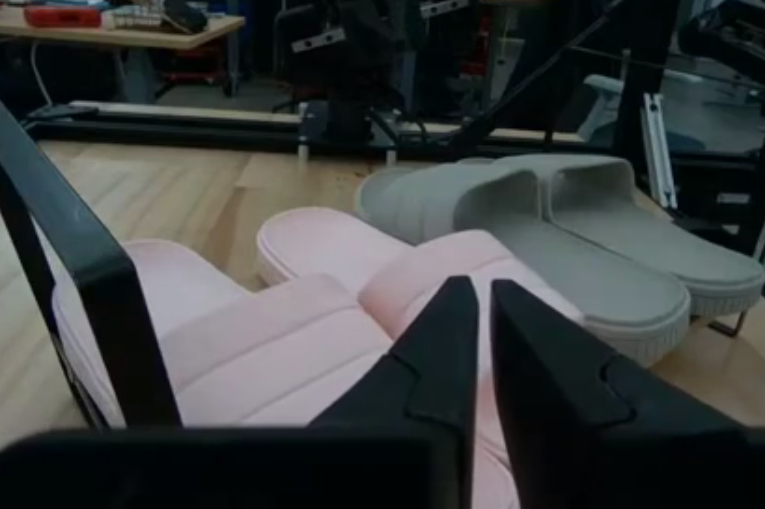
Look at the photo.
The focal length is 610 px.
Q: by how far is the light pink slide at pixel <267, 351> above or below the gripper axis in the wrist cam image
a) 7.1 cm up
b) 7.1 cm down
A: b
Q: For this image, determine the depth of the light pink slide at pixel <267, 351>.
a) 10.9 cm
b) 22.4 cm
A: b
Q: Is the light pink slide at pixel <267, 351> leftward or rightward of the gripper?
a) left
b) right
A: a
